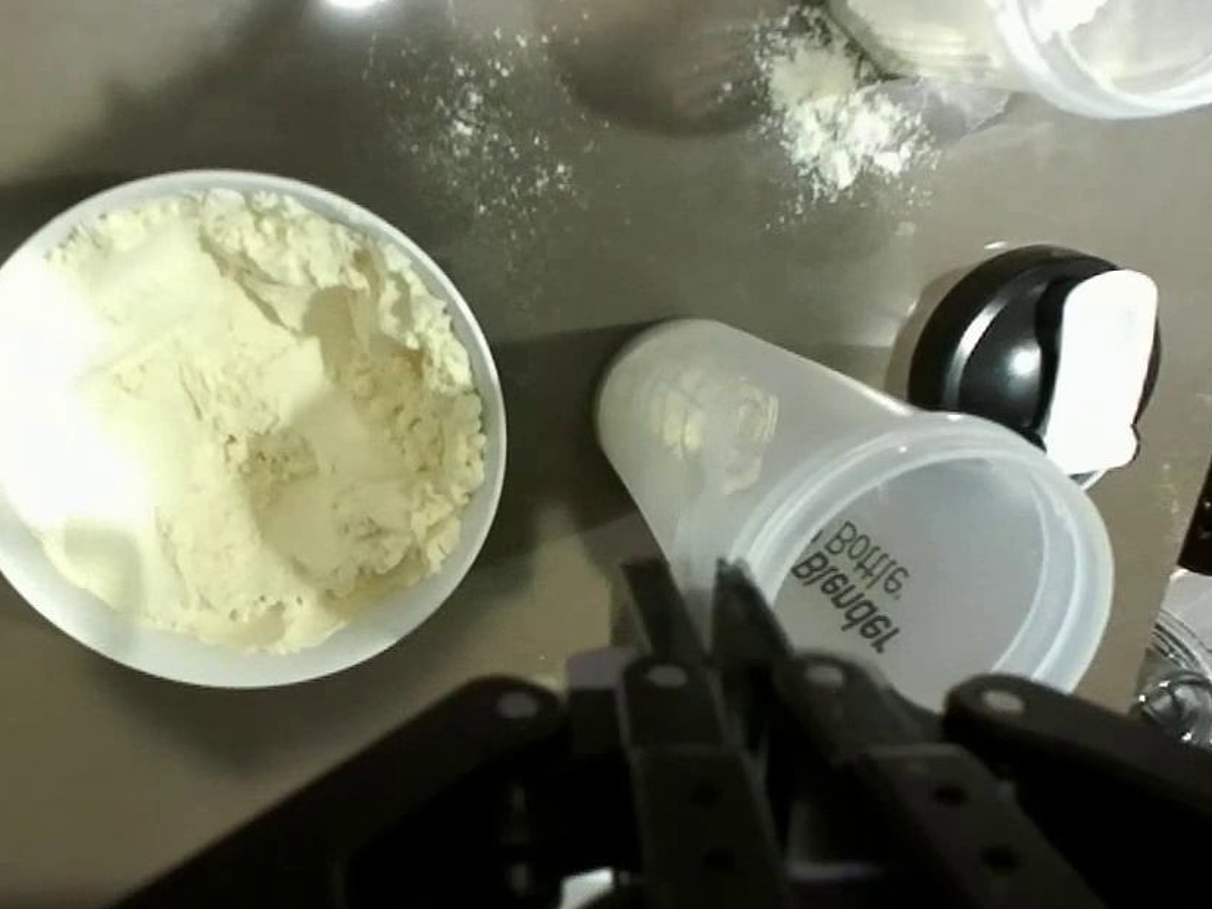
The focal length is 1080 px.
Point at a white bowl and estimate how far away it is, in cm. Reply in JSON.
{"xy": [9, 384], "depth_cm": 31.4}
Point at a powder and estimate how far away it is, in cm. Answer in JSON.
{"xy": [271, 446], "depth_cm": 37.7}
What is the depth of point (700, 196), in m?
0.39
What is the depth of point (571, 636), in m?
0.45
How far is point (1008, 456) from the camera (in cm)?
24.3
